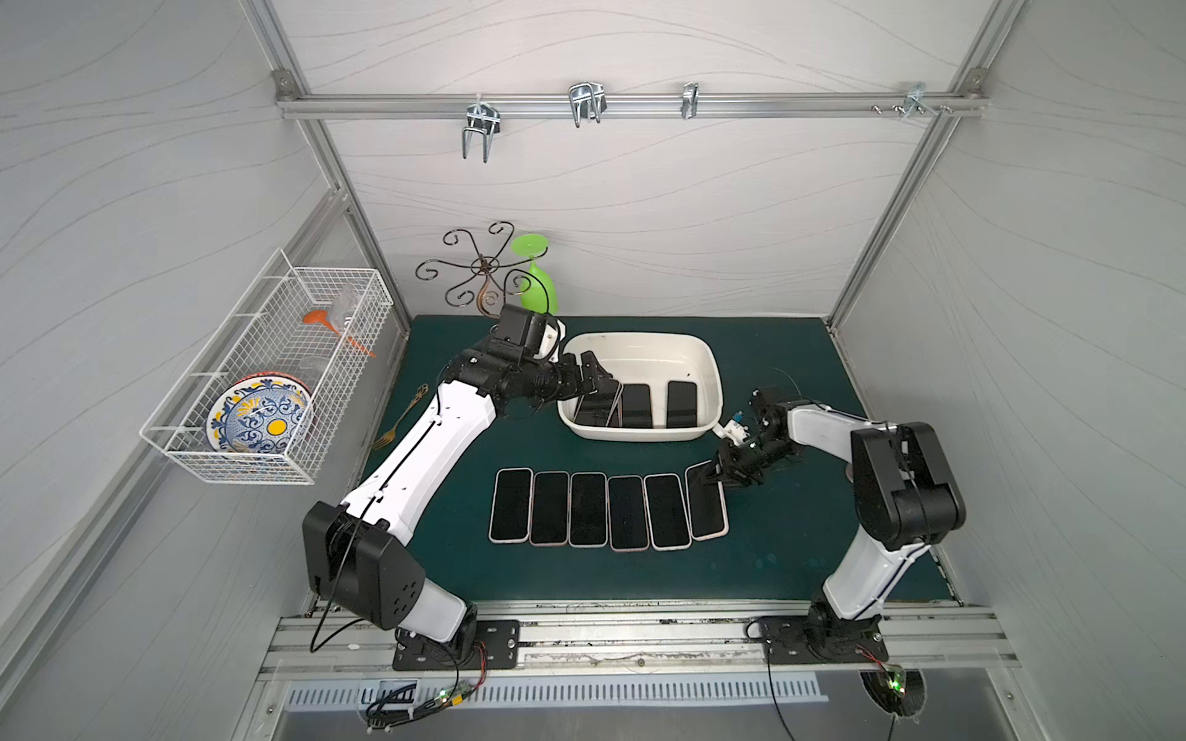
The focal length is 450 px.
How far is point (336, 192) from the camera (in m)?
0.937
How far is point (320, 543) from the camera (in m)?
0.419
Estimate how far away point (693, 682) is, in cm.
72.0
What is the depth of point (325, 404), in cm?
62.9
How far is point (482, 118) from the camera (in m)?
0.801
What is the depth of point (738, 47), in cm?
77.2
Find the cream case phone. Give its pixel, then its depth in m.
(664, 500), 0.904 m
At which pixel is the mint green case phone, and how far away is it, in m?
(587, 510), 0.890 m
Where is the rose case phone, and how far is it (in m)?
(551, 492), 0.920 m
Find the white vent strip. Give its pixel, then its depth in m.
(713, 690), 0.712 m
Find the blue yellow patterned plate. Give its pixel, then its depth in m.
(258, 413), 0.631 m
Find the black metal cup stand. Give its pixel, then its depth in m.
(458, 296), 0.827 m
